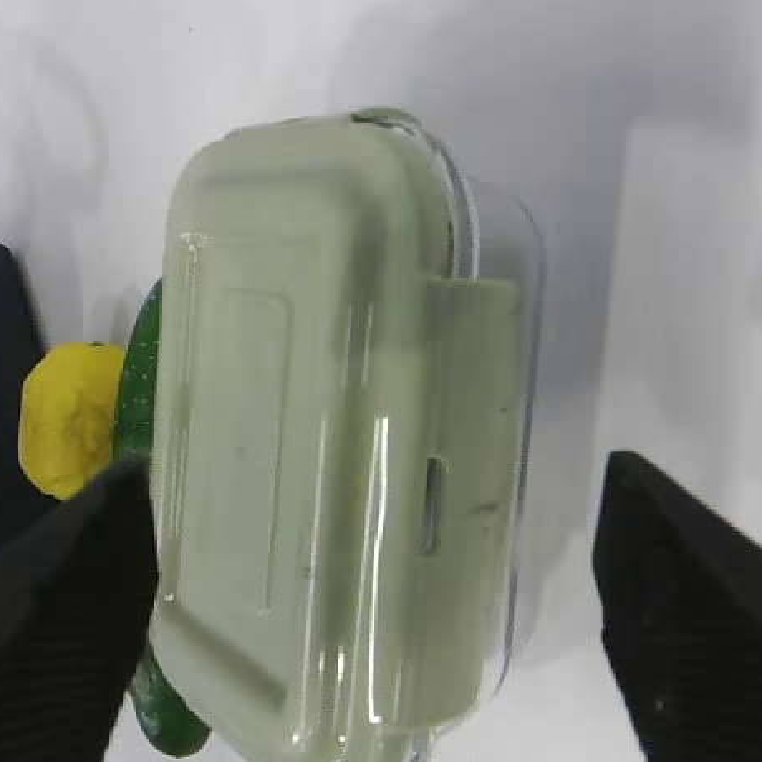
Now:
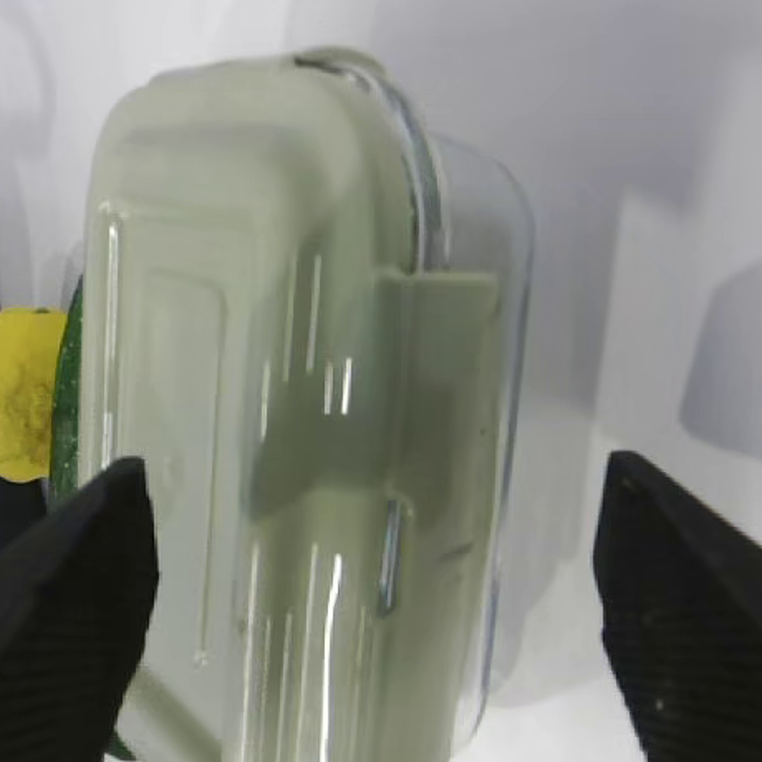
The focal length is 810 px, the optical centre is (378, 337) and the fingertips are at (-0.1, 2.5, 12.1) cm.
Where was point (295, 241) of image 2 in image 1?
[354, 257]
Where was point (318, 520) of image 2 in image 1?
[372, 474]
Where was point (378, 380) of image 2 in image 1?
[421, 364]
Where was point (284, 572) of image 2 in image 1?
[343, 521]
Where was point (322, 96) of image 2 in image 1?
[376, 144]
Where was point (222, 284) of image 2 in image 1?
[290, 296]
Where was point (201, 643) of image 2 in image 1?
[265, 601]
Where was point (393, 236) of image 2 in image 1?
[434, 250]
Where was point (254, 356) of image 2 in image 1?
[317, 355]
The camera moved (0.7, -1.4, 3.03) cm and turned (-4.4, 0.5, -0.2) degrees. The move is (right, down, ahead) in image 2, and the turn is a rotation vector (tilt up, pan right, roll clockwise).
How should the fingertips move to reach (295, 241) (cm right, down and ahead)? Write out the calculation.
In image 1: (354, 257)
Lens distortion: small
Corrected for the turn = (354, 257) rotated by (4.4, -0.5, 0.2) degrees = (347, 193)
Shift in x = 347 - 295 = 52 px
Pixels from centre = 347 - 378 = -31 px
Depth = (focal length * move right - pixels from centre * move ahead) / shift = (810 * 0.7 - (-31) * 3.03) / 52 = (567 - (-93.93)) / 52 = 660.93 / 52 = 12.7 cm
Right of the camera = (x - centre x) * depth / focal length = (295 - 378) * 12.7 / 810 = -1.3 cm
Down from the camera = (y - centre y) * depth / focal length = (241 - 337) * 12.7 / 810 = -1.5 cm
From the fingertips = (right, down, depth) - fingertips = (-1.3, -1.5, 12.7) - (-0.1, 2.5, 12.1) = (-1.2, -4.0, 0.6) cm
Would closing now pinch that exact spot? no
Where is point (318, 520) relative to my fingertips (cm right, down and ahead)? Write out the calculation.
In image 1: (372, 474)
Lens distortion: small
Corrected for the turn = (372, 474) rotated by (4.4, -0.5, 0.2) degrees = (365, 411)
Shift in y = 411 - 520 = -109 px
Pixels from centre = 411 - 337 = 74 px
Depth = (focal length * move down - pixels from centre * move ahead) / shift = (810 * (-1.4) - 74 * 3.03) / (-109) = (-1134 - 224.22) / (-109) = -1358.22 / (-109) = 12.5 cm
Right of the camera = (x - centre x) * depth / focal length = (318 - 378) * 12.5 / 810 = -0.9 cm
Down from the camera = (y - centre y) * depth / focal length = (520 - 337) * 12.5 / 810 = 2.8 cm
From the fingertips = (right, down, depth) - fingertips = (-0.9, 2.8, 12.5) - (-0.1, 2.5, 12.1) = (-0.8, 0.3, 0.4) cm
Would closing now pinch that exact spot? yes
